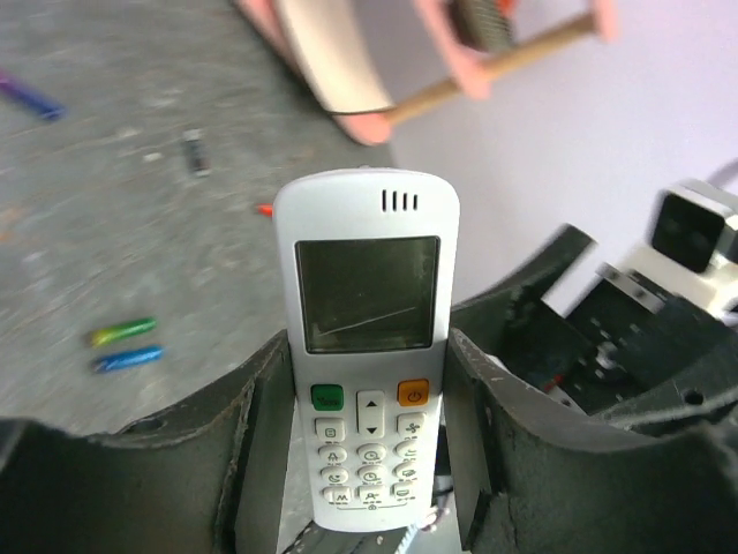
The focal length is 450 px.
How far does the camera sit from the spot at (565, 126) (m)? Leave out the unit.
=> 0.714
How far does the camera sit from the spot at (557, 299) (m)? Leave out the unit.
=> 0.777
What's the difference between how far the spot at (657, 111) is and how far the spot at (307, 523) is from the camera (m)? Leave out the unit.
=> 0.242
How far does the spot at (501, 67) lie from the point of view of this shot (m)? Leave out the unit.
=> 0.636
